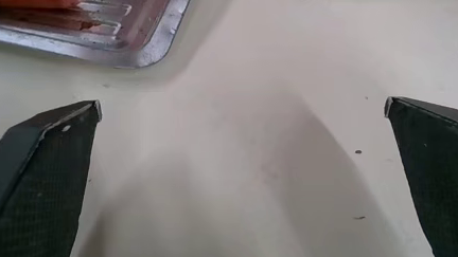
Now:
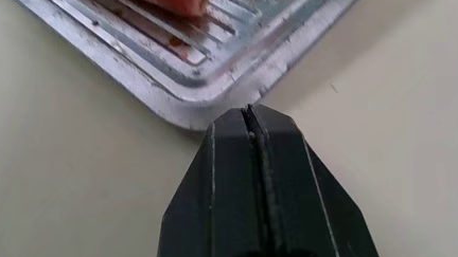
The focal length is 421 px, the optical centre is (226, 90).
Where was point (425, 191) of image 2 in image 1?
[224, 88]
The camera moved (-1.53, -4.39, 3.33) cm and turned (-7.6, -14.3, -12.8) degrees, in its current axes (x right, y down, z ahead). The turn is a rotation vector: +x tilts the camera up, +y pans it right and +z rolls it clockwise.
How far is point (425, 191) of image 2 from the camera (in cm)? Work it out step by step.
In image 1: (224, 88)
Lens distortion: small
Corrected for the turn = (224, 88) rotated by (7.6, 14.3, 12.8) degrees = (338, 43)
Disparity in y = 43 - 191 = -148 px
Pixels from centre = 43 - 90 = -47 px
Depth = (focal length × move down - pixels from centre × move ahead) / disparity = (421 × (-4.39) - (-47) × 3.33) / (-148) = (-1848.19 - (-156.51)) / (-148) = -1691.68 / (-148) = 11.4 cm
